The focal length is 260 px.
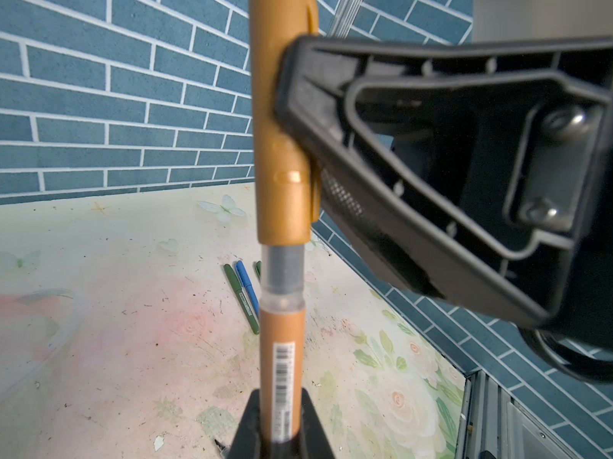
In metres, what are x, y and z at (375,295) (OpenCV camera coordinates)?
(0.167, 0.157, 0.659)

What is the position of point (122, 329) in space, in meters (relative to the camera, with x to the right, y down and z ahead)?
(-0.242, 0.122, 0.302)

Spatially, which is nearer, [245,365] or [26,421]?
[26,421]

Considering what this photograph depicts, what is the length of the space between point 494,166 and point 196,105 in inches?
21.44

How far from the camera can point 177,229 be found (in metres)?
0.479

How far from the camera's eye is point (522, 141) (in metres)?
0.066

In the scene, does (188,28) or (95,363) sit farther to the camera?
(188,28)

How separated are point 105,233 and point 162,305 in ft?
0.529

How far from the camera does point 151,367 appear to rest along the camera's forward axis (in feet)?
0.949

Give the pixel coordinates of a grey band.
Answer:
(283, 274)

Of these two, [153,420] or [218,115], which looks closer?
[153,420]

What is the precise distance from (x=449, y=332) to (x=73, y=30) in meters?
0.875

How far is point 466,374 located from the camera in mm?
655

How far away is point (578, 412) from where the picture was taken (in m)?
0.566

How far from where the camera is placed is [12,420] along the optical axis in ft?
0.645

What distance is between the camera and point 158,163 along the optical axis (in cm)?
50.8

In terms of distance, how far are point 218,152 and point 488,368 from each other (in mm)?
800

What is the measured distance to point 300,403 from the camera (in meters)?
0.067
